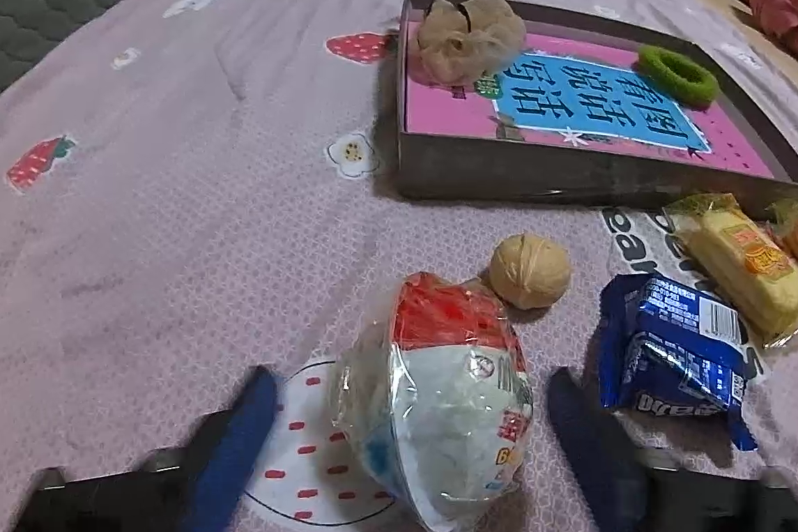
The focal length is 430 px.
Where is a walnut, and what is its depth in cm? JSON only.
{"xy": [530, 274], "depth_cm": 15.6}
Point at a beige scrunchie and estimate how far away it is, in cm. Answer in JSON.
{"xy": [467, 38], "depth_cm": 26.5}
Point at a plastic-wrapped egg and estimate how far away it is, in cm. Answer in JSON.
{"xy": [433, 406], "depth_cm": 9.3}
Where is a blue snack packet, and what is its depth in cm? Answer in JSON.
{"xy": [677, 351], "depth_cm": 12.8}
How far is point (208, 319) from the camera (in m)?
0.149
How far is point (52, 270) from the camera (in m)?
0.151
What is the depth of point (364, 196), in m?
0.205
